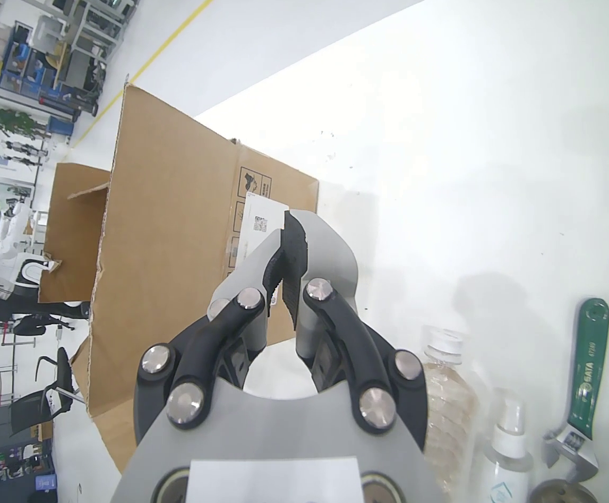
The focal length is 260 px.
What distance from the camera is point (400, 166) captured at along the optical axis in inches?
12.27

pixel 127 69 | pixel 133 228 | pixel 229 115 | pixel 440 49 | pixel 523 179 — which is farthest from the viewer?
pixel 127 69

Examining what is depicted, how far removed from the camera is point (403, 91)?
31.1 centimetres

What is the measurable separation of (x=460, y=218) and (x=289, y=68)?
403mm

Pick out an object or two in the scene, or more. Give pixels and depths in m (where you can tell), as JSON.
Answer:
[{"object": "box", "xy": [169, 215], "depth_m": 0.193}, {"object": "clear water bottle", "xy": [448, 374]}, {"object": "green-handled wrench", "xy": [585, 363]}, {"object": "small spray bottle", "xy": [508, 460], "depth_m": 0.216}]

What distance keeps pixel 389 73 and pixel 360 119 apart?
7.1cm

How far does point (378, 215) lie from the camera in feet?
1.071

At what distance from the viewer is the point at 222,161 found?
233 millimetres

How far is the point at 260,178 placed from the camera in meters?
0.282

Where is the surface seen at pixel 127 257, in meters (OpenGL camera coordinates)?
(-0.125, -0.005, -0.169)

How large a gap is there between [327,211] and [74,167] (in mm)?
411

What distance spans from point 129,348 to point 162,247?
0.076 meters

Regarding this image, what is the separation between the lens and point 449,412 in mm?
256

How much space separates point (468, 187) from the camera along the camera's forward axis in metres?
0.268

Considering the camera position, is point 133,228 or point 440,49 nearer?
point 133,228

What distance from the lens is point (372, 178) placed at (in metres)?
0.332

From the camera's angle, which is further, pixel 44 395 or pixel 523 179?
pixel 44 395

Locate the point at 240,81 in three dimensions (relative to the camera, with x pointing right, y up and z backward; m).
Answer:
(-0.424, 1.117, -1.539)
